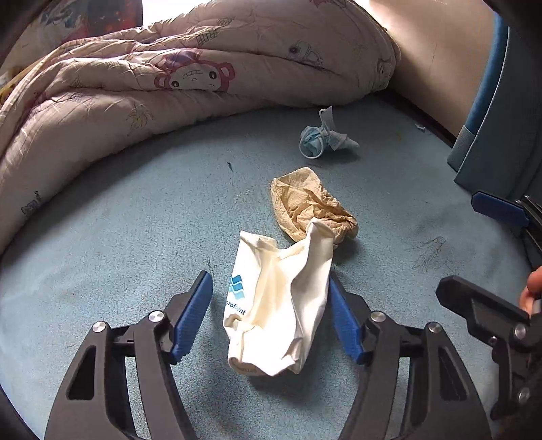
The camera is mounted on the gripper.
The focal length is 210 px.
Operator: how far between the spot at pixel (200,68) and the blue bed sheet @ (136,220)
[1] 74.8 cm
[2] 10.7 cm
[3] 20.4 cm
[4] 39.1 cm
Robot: [3]
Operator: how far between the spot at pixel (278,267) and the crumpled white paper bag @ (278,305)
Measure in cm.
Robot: 1.9 cm.
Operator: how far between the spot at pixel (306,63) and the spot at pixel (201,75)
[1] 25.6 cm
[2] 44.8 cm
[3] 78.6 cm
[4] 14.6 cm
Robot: [4]
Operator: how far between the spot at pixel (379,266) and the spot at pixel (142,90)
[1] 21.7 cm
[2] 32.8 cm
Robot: [2]
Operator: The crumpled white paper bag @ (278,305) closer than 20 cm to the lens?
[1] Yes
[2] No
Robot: [1]
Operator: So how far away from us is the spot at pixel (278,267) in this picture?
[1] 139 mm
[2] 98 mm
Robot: [2]
